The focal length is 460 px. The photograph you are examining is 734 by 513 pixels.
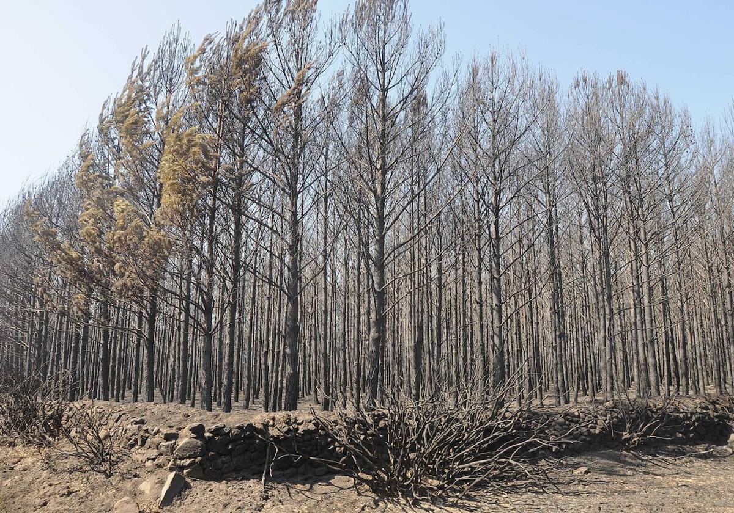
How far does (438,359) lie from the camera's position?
52.6 feet

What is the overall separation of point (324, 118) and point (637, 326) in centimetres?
991

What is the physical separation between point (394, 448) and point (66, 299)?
31.7 ft

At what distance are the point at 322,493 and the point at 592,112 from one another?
37.0ft

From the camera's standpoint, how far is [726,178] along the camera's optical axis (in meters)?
15.3

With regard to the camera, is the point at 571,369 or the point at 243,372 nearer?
the point at 571,369

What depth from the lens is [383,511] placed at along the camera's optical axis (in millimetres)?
5574

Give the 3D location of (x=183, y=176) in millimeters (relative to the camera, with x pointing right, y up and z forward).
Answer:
(-3492, 1516, 8789)

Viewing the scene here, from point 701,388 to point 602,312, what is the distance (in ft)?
29.7

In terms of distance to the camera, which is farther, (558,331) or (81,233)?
(558,331)

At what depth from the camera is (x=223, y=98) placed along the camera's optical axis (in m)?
9.34

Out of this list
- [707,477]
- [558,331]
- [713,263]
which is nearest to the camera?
[707,477]

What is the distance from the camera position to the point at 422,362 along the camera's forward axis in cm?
1250

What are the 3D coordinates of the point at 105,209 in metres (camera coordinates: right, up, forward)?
(-6.17, 1.12, 10.92)

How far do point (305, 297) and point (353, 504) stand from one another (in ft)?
49.9

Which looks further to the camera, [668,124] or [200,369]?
[200,369]

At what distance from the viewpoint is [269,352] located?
602 inches

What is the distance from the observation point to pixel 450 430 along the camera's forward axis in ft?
20.3

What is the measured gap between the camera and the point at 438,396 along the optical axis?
20.9 ft

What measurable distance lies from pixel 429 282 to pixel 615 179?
5742 mm

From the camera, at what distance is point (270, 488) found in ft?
20.1

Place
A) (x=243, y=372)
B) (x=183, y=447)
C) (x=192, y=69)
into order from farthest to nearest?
1. (x=243, y=372)
2. (x=192, y=69)
3. (x=183, y=447)

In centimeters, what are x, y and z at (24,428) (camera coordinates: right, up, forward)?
(-666, -335, 901)
